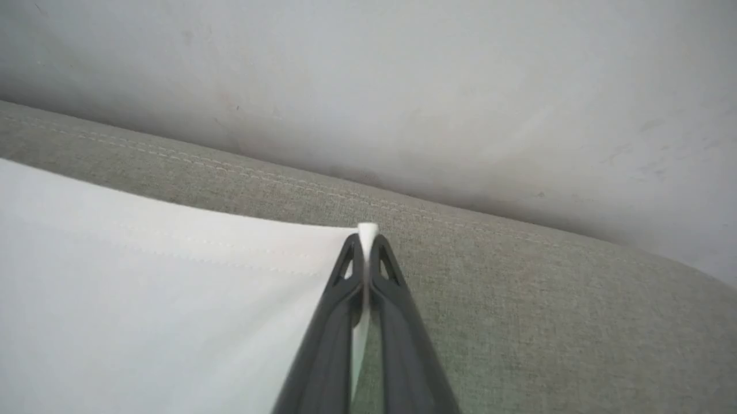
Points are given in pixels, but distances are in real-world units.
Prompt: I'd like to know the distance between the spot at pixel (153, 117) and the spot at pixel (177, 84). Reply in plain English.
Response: It comes to 3.0 inches.

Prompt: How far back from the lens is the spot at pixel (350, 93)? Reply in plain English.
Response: 8.1 inches from the camera.

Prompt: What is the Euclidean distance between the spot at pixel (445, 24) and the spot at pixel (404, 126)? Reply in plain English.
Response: Around 3.4 inches, point to point.

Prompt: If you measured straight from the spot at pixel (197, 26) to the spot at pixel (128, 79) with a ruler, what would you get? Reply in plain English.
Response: Around 4.6 inches.

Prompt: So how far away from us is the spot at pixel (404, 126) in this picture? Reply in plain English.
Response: 8.9 inches from the camera.

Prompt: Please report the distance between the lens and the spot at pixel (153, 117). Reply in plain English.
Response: That's 11.1 inches.

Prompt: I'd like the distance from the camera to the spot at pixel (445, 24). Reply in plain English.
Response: About 5.7 inches from the camera.

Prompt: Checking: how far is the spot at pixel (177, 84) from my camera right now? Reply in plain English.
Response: Estimated at 9.1 inches.

